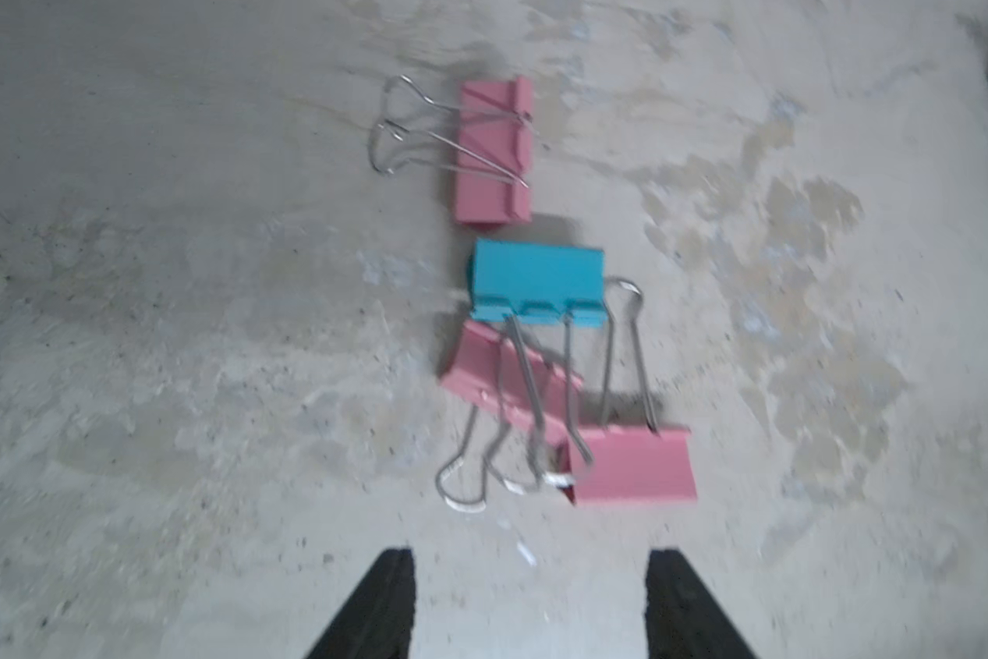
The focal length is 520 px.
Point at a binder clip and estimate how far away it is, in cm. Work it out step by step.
Location: (494, 111)
Edges: (368, 150), (531, 151)
Apparent size = √((531 - 368)² + (151 - 150)²) = 163 px
Real size ≈ 6.0 cm
Distance = focal length × real size / apparent size = 520 × 6.0 / 163 = 19.1 cm
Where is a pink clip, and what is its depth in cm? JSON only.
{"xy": [473, 375], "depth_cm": 18.4}
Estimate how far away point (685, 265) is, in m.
0.228
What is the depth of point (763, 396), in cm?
23.2
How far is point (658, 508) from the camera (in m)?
0.211
